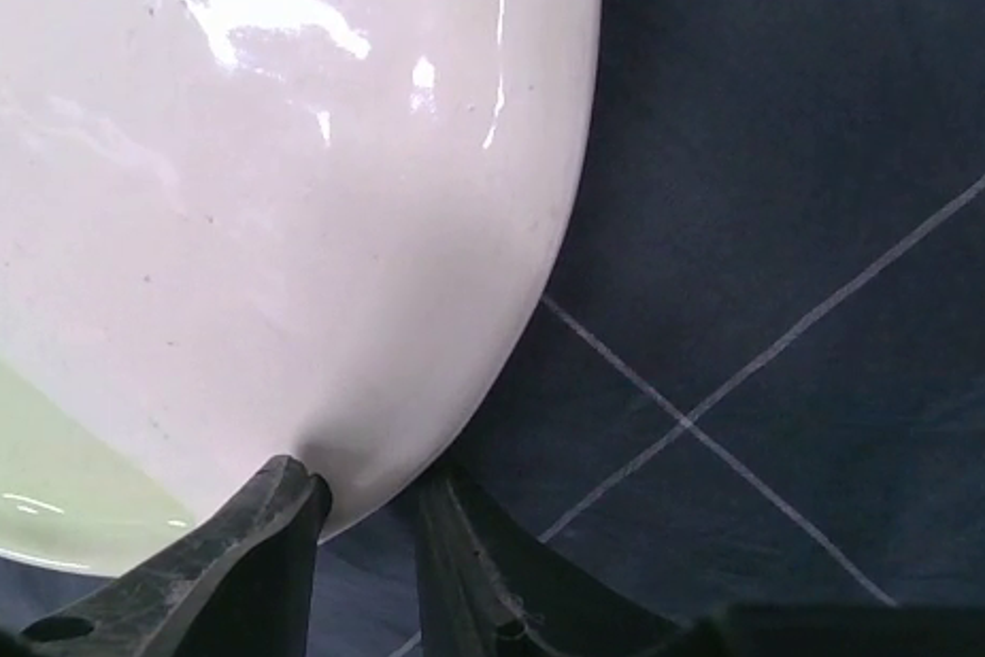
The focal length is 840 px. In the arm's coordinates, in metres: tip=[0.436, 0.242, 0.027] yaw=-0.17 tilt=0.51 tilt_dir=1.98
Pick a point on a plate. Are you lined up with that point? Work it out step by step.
Plate: pixel (126, 183)
Where the gripper would land: (369, 470)
Error right in the picture ≈ -0.045 m
Error up in the picture ≈ 0.048 m
Picture right, in the arm's axes = (cos(yaw), sin(yaw)) = (cos(-0.17), sin(-0.17)) = (0.986, -0.169)
Picture up, in the arm's axes = (-sin(yaw), cos(yaw)) = (0.169, 0.986)
Move = error right × picture right + error up × picture up = -0.045 × (0.986, -0.169) + 0.048 × (0.169, 0.986) = (-0.036, 0.055) m
Goal = tip + move = (0.436, 0.242) + (-0.036, 0.055) = (0.400, 0.297) m
Length of the move = √((-0.036)² + 0.055²) = 0.066 m
Lined up (within 0.02 m)? 0.066 ≥ 0.02, so no
